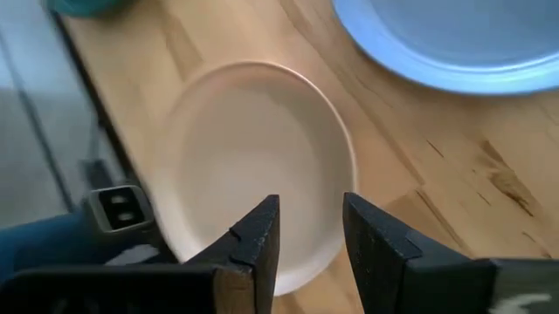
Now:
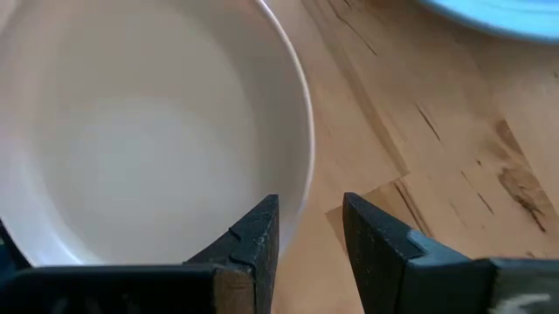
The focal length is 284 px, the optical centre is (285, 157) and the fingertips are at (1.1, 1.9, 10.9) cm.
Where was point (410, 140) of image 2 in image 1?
[422, 161]
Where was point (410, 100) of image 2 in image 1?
[420, 134]
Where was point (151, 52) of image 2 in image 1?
[247, 121]
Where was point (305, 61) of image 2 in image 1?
[345, 116]
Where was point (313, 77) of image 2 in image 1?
[351, 125]
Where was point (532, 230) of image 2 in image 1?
[522, 215]
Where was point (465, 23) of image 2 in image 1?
[441, 90]
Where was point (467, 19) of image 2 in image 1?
[443, 89]
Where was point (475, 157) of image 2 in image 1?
[471, 167]
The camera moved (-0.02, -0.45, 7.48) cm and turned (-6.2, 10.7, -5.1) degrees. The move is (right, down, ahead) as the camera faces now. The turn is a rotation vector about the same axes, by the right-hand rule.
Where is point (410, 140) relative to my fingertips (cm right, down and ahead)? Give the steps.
Same point in image 1: (422, 161)
Lens distortion: small
Without the rotation = (422, 161) rotated by (6.2, -10.7, 5.1) degrees = (362, 140)
Parallax in x = 362 - 410 = -48 px
Pixels from centre = 362 - 285 = 77 px
Depth = (focal length · move right - pixels from centre · move ahead) / parallax = (284 · (-0.02) - 77 · 7.48) / (-48) = (-5.68 - 575.96) / (-48) = -581.64 / (-48) = 12.1 cm
Right of the camera = (x - centre x) · depth / focal length = (410 - 285) · 12.1 / 284 = 5.3 cm
Down from the camera = (y - centre y) · depth / focal length = (140 - 157) · 12.1 / 284 = -0.7 cm
Offset = (right, down, depth) - fingertips = (5.3, -0.7, 12.1) - (1.1, 1.9, 10.9) = (4.2, -2.6, 1.2) cm
Is that point where the fingertips would close? no
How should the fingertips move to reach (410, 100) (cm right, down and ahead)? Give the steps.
Same point in image 1: (420, 134)
Lens distortion: small
Without the rotation = (420, 134) rotated by (6.2, -10.7, 5.1) degrees = (364, 114)
Parallax in x = 364 - 410 = -46 px
Pixels from centre = 364 - 285 = 79 px
Depth = (focal length · move right - pixels from centre · move ahead) / parallax = (284 · (-0.02) - 79 · 7.48) / (-46) = (-5.68 - 590.92) / (-46) = -596.6 / (-46) = 13.0 cm
Right of the camera = (x - centre x) · depth / focal length = (410 - 285) · 13.0 / 284 = 5.7 cm
Down from the camera = (y - centre y) · depth / focal length = (100 - 157) · 13.0 / 284 = -2.6 cm
Offset = (right, down, depth) - fingertips = (5.7, -2.6, 13.0) - (1.1, 1.9, 10.9) = (4.6, -4.5, 2.1) cm
Is that point where the fingertips would close? no
